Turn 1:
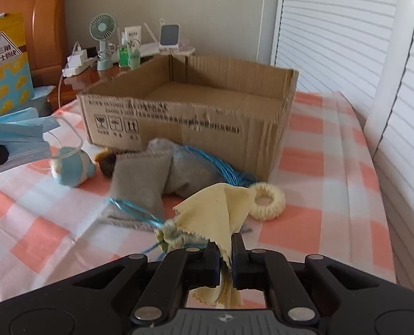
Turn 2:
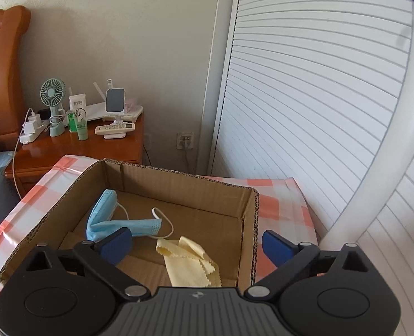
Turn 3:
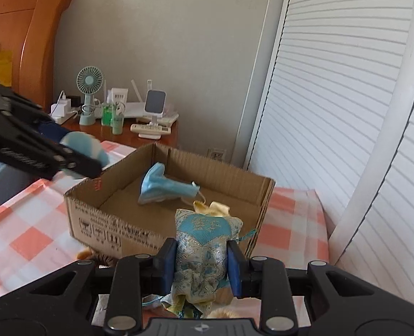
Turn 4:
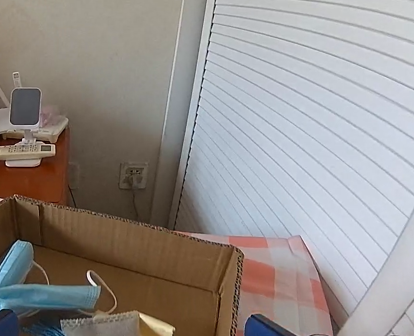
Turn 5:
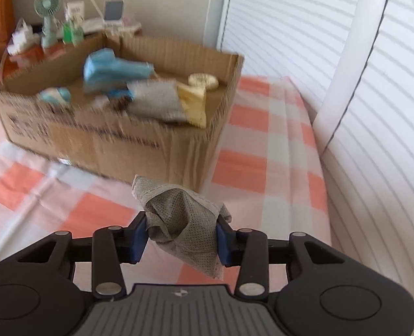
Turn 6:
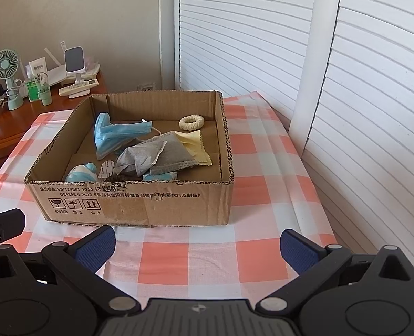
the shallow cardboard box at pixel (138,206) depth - 278 millimetres
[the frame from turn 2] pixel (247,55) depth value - 616 millimetres
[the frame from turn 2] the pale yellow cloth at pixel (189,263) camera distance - 222 millimetres
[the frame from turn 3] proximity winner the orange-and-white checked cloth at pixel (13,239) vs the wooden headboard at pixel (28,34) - the orange-and-white checked cloth
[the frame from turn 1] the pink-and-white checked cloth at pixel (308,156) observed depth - 317 millimetres
